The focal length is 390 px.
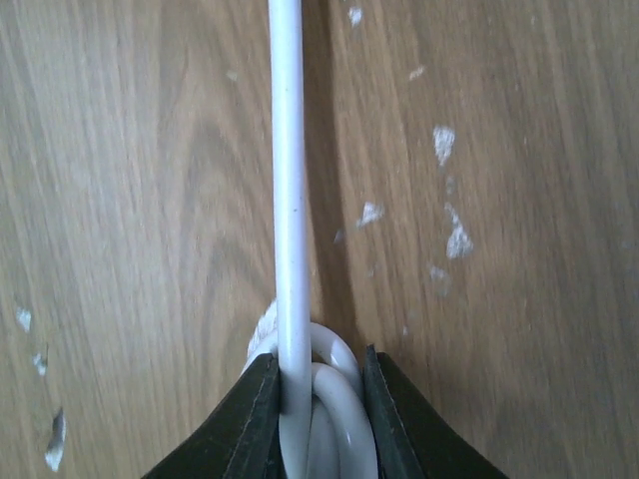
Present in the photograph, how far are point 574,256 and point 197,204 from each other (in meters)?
0.10

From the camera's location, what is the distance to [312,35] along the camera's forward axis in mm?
98

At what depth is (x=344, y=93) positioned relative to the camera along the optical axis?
0.10 meters

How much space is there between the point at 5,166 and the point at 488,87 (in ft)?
0.42

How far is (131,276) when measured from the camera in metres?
0.10

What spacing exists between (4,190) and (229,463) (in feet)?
0.33

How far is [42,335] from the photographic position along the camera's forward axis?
106 mm

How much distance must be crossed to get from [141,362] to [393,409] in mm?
73

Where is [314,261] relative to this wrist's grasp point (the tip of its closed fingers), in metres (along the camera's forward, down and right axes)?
(0.006, -0.027, -0.002)

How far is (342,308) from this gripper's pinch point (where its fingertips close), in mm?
17

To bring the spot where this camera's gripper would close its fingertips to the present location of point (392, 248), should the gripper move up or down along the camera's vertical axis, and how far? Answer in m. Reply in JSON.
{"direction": "up", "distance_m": 0.031}

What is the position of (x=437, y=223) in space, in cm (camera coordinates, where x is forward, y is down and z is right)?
(10.0, -0.5, 3.0)

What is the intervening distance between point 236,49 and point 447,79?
5.4 centimetres

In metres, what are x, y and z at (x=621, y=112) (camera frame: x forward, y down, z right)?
(0.097, -0.032, 0.075)

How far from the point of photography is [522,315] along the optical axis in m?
0.10

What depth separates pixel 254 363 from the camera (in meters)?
0.08

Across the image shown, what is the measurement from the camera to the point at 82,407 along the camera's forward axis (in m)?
0.11

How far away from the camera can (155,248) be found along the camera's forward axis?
103 mm

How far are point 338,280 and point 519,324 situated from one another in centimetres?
4.9

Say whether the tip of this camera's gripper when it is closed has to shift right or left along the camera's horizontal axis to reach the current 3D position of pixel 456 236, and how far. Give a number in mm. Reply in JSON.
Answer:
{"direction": "right", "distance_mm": 34}

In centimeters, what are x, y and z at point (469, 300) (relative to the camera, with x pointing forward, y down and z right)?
(10.1, 1.6, 3.9)

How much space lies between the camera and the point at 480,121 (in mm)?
98
